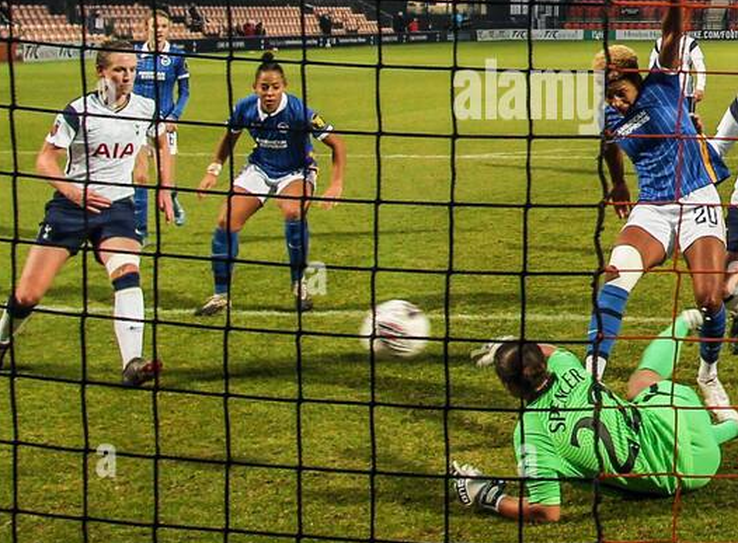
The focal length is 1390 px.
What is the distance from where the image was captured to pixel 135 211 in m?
8.99

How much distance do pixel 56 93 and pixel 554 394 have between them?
2602cm

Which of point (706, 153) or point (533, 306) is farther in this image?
point (533, 306)

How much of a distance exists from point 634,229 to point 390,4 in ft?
8.91

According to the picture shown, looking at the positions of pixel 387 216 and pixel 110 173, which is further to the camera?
pixel 387 216

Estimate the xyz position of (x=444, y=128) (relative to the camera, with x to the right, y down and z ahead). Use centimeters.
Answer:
(136, -260, 2515)

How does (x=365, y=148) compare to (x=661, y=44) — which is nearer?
(x=661, y=44)

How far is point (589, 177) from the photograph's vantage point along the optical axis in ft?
61.3

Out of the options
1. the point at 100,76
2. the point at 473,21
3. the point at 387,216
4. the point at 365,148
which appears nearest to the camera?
the point at 473,21

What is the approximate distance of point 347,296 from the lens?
11.5 m

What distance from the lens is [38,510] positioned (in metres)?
7.03

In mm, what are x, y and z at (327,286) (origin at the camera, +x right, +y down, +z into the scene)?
(-341, 125, 11977)

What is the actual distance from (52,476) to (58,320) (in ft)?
11.7

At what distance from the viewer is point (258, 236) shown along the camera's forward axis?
15.6m

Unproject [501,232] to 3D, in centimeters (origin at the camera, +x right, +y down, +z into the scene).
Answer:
(140, -41, 1469)

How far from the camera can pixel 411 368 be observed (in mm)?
9119

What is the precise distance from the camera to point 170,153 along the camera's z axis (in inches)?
387

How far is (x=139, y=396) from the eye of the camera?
872 centimetres

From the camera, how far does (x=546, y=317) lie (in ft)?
34.9

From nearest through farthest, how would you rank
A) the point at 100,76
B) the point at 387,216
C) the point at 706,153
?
the point at 706,153 < the point at 100,76 < the point at 387,216

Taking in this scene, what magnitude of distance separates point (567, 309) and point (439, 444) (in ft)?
11.5

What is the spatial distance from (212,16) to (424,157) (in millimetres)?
23725

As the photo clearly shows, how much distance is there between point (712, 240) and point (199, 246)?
24.5 feet
